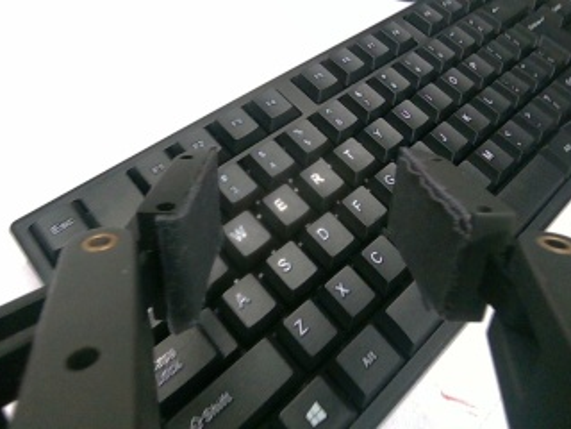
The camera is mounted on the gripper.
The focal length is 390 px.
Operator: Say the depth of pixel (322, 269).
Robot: ~136 mm
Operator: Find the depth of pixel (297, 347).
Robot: ~122 mm
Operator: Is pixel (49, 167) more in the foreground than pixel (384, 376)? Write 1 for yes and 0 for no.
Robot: 0
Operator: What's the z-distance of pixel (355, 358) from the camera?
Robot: ~122 mm
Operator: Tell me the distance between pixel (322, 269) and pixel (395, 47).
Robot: ~127 mm
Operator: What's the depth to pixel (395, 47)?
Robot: ~196 mm
